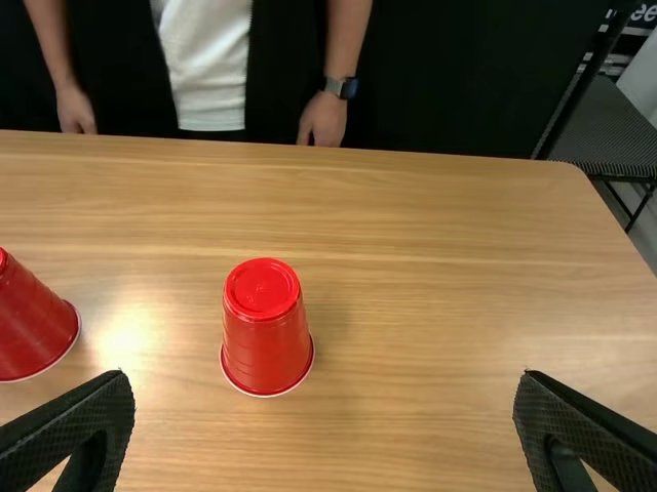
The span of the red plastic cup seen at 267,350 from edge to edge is 7.1 cm.
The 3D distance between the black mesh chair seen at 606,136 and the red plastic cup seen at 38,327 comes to 204.6 cm.
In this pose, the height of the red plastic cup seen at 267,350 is 11.5 cm.
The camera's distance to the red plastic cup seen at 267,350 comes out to 33.5 cm.
